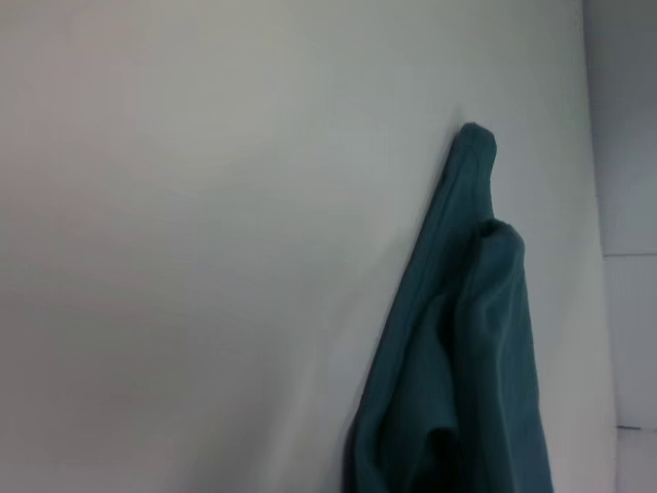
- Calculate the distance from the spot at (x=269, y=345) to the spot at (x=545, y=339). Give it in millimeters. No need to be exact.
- 408 mm
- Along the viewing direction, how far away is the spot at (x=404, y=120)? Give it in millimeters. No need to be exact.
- 238 mm
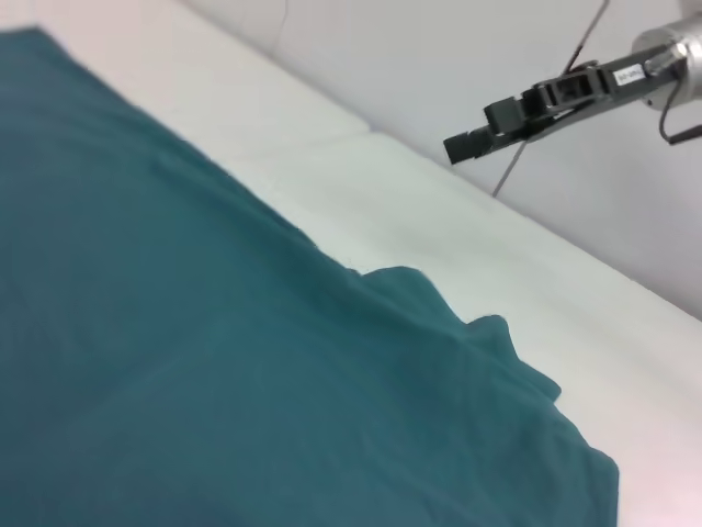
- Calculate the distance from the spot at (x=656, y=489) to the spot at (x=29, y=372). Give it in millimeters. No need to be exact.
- 402 mm
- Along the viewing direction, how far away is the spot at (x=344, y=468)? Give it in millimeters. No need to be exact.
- 363 mm
